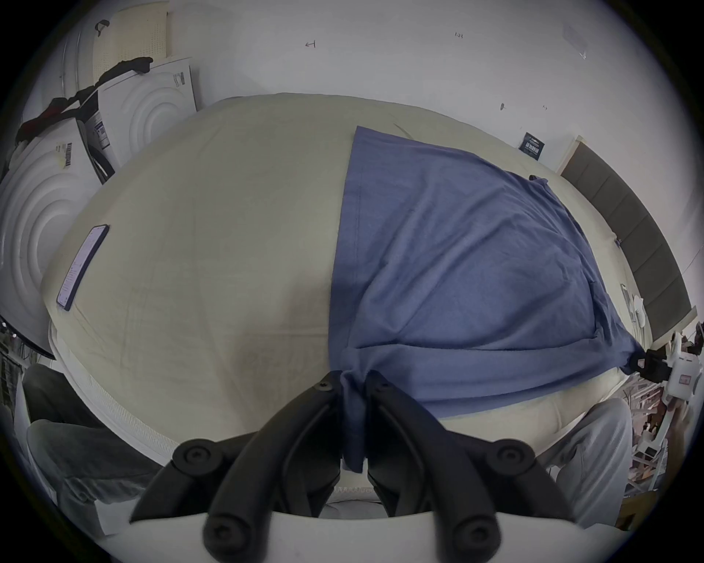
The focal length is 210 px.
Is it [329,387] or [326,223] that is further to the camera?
[326,223]

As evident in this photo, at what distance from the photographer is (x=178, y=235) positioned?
0.19 meters

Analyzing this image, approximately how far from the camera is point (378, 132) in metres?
0.36

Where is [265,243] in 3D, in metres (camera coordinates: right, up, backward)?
(-0.087, 0.039, -0.194)

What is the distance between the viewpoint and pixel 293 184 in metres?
0.24

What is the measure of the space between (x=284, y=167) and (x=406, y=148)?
23.1 centimetres

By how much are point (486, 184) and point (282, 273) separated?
1.217 ft

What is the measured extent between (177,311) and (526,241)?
43.6cm

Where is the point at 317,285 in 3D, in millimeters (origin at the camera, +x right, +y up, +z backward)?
(-30, -3, -178)

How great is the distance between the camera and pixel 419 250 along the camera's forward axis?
0.20 meters

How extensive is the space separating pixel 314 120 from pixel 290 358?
506 mm

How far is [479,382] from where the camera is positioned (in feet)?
0.44

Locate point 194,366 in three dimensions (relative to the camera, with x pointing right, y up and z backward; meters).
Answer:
(-0.129, -0.069, -0.130)

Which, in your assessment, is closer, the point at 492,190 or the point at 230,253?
the point at 230,253

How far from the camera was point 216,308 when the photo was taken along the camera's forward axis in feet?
0.51

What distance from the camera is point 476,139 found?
1.747 ft

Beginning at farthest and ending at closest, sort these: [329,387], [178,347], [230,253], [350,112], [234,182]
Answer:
[350,112] → [234,182] → [230,253] → [178,347] → [329,387]

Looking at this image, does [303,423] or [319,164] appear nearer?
[303,423]

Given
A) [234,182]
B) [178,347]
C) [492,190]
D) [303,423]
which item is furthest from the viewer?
[492,190]

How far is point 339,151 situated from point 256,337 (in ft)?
1.00

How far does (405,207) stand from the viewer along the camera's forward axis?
23.8 centimetres

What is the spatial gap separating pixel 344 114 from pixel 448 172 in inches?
13.70

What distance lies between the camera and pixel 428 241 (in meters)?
0.21
